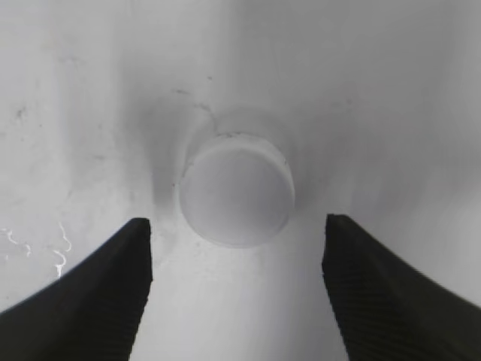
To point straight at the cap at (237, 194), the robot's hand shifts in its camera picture up.
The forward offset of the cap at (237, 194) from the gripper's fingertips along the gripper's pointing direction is 0.3 inches.
